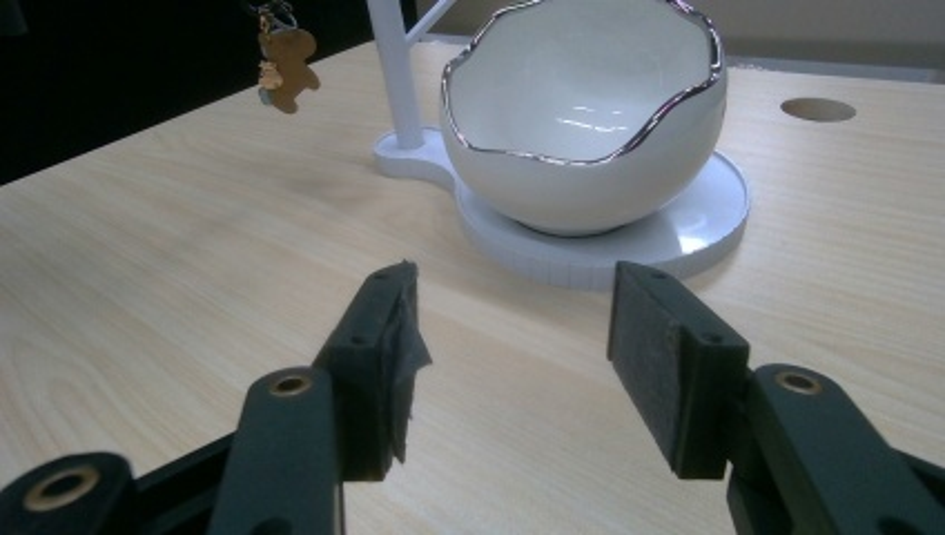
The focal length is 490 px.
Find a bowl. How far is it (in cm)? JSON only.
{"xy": [585, 81], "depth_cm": 27.8}
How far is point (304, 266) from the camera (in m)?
0.277
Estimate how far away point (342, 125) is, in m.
0.438
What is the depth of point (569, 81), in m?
0.278
